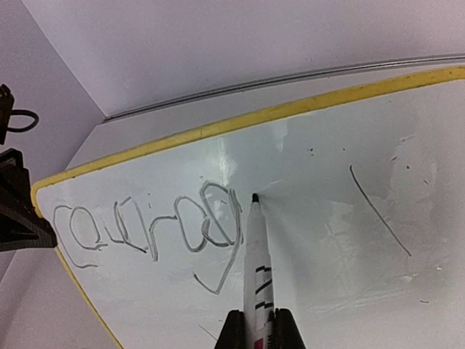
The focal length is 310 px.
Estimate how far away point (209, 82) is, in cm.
64.7
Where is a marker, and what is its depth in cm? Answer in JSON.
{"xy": [257, 264], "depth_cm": 11.1}
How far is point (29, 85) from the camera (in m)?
0.60
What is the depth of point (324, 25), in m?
0.49
